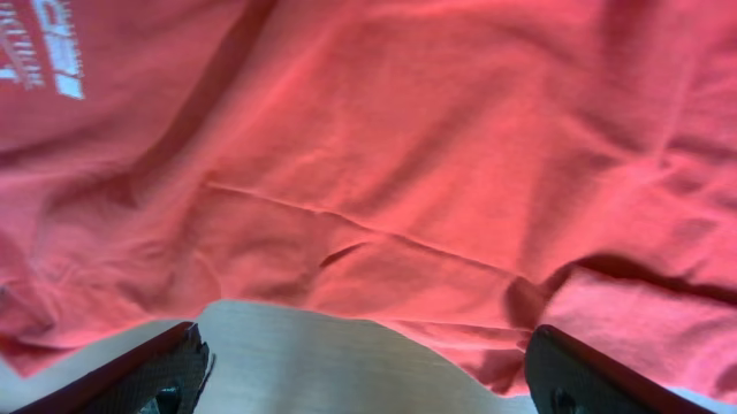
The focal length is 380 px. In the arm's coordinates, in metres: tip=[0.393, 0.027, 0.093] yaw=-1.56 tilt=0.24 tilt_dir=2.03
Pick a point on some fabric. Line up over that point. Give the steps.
Fabric: pixel (435, 167)
Where the gripper would land: (411, 176)
Gap right in the picture ~ 0.010 m
Gap up in the picture ~ 0.006 m
Picture right, in the arm's axes = (cos(yaw), sin(yaw)) = (cos(-1.56), sin(-1.56)) = (0.011, -1.000)
Picture up, in the arm's axes = (-sin(yaw), cos(yaw)) = (1.000, 0.011)
Move = gap right * picture right + gap up * picture up = 0.010 * (0.011, -1.000) + 0.006 * (1.000, 0.011) = (0.006, -0.010) m
Goal = tip + move = (0.393, 0.027) + (0.006, -0.010) = (0.399, 0.017) m
Distance to move = sqrt(0.006**2 + (-0.010)**2) = 0.012 m
Already lined up (within 0.02 m)? 0.012 < 0.02, so yes
